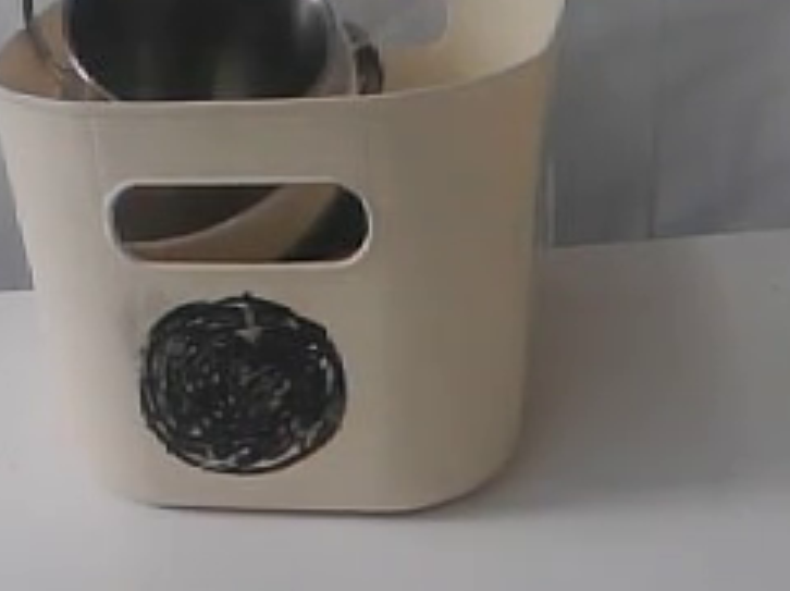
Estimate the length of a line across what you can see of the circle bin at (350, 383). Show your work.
Real size ≈ 15.6 cm
Edge pixels: (17, 203), (533, 216)
Size in the image = √((533 - 17)² + (216 - 203)²) = 516 px
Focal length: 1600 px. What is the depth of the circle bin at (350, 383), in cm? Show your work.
Depth = focal length · real size / size in the image = 1600 · 15.6 / 516 = 48.4 cm
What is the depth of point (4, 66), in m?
0.502
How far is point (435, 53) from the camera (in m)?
0.665
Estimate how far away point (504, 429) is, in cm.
52.6
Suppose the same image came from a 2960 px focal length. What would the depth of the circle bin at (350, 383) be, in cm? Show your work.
Depth = focal length · real size / size in the image = 2960 · 15.6 / 516 = 89.5 cm
